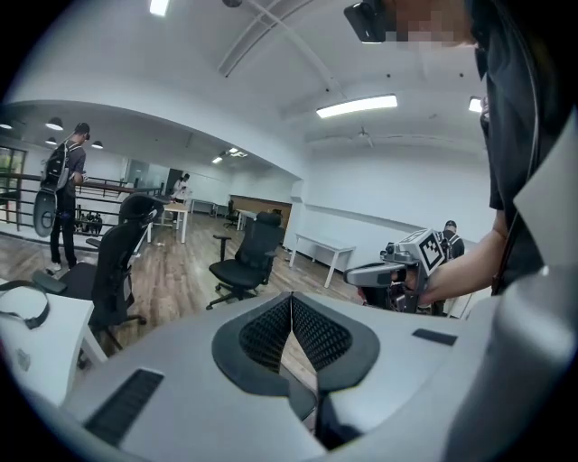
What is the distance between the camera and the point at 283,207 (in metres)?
4.41

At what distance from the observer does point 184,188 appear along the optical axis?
3.77 meters

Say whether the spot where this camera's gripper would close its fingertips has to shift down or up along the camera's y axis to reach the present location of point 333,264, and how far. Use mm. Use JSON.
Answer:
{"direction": "down", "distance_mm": 593}

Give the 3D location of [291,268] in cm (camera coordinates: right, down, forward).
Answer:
(7.2, 86.9, 275.7)

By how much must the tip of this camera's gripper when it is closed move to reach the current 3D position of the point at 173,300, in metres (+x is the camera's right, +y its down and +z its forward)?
(-1.200, 0.718, 0.970)

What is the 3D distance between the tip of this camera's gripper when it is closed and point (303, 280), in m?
2.44

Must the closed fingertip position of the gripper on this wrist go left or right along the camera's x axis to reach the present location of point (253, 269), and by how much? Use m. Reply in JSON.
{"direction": "left", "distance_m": 0.402}

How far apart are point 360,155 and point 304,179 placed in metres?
1.56

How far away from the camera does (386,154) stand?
2.31 metres

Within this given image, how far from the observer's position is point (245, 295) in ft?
4.59

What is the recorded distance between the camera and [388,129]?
6.405ft

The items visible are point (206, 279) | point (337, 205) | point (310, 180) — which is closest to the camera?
point (206, 279)

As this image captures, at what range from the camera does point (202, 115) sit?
167.1cm

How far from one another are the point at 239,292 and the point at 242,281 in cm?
35.9

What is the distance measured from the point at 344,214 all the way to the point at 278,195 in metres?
2.35

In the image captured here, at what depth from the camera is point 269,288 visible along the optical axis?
1.88 metres

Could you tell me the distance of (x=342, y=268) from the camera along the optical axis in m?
2.93

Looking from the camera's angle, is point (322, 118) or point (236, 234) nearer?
point (322, 118)

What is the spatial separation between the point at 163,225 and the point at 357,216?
5039 millimetres

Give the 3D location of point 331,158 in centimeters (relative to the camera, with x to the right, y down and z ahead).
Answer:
(113.6, -176.4, 321.0)

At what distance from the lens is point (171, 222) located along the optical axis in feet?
11.24

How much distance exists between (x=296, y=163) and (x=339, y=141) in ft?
3.92

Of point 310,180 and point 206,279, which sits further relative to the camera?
point 310,180

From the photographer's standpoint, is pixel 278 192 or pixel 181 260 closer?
pixel 181 260

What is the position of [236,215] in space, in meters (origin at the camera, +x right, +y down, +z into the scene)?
(-2.115, -0.473, 5.386)

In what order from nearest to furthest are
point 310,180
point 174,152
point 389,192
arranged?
point 389,192 → point 310,180 → point 174,152

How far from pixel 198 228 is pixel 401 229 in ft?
17.23
